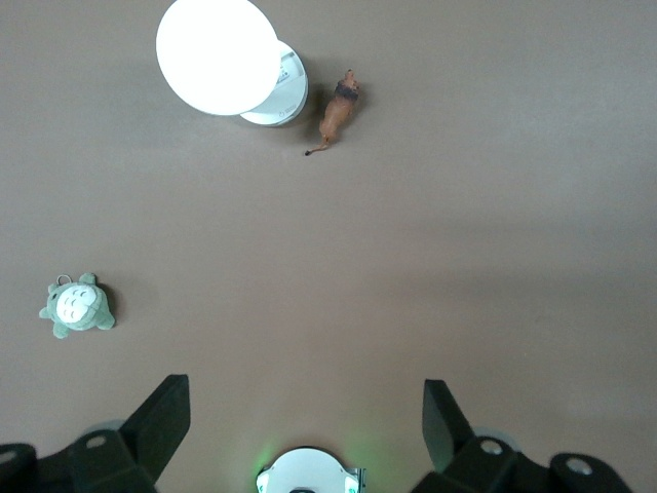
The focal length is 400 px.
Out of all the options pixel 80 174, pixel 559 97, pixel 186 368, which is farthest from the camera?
pixel 186 368

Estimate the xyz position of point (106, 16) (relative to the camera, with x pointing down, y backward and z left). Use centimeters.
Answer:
(-34.6, -58.3, 33.3)

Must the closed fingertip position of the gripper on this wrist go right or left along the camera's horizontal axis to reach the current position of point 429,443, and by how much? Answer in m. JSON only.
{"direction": "right", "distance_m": 0.045}

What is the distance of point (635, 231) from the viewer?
2.069 feet

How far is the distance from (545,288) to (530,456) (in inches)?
12.71

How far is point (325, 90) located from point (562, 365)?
60.5 centimetres

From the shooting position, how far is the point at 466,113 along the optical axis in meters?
0.600

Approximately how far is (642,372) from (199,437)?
0.795 meters

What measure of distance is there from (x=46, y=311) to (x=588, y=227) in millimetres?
893

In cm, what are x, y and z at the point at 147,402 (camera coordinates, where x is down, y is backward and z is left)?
(4.9, -12.8, 6.0)

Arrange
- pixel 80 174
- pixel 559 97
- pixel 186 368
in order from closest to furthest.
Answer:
1. pixel 559 97
2. pixel 80 174
3. pixel 186 368

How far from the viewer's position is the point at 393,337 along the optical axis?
0.680 meters

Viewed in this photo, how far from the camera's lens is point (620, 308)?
65.9cm

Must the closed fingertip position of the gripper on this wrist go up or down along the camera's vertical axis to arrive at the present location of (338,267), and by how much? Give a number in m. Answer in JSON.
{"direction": "up", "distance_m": 0.035}

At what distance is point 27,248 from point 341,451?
2.138ft

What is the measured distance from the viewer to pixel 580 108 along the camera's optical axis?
59.3 centimetres

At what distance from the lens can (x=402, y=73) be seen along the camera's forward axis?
59.0 cm

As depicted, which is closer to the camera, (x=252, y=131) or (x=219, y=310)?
(x=252, y=131)

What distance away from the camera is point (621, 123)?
1.957ft

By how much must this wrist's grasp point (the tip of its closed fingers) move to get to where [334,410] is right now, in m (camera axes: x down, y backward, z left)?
(0.224, -0.548, -0.015)

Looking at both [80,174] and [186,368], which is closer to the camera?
[80,174]

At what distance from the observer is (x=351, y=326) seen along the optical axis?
677 millimetres

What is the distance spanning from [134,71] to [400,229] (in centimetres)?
47.5

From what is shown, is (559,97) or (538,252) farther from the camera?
(538,252)

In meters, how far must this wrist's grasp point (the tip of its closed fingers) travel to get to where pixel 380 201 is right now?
0.495

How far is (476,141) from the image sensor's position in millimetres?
608

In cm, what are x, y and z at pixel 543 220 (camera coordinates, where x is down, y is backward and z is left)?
(-4.9, -63.1, -33.8)
